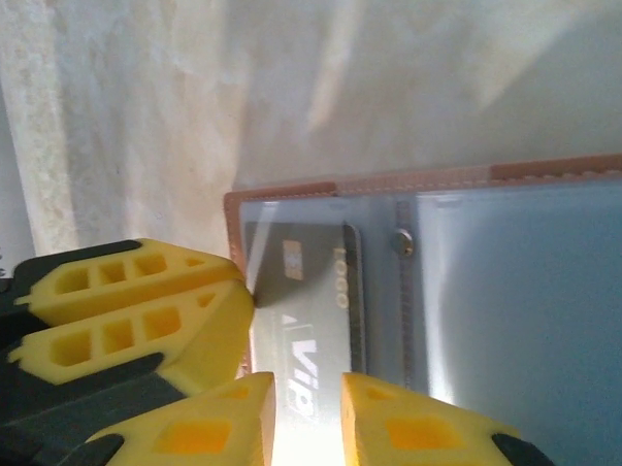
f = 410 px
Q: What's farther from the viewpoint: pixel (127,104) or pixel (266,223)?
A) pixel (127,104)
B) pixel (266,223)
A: A
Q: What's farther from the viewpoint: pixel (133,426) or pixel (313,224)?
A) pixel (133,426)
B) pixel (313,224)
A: B
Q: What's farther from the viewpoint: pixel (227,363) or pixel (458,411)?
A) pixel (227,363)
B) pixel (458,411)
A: A
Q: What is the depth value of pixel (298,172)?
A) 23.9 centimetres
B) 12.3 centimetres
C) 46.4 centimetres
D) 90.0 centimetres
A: B
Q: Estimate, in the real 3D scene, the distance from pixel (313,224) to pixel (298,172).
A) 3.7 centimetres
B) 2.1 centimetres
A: B
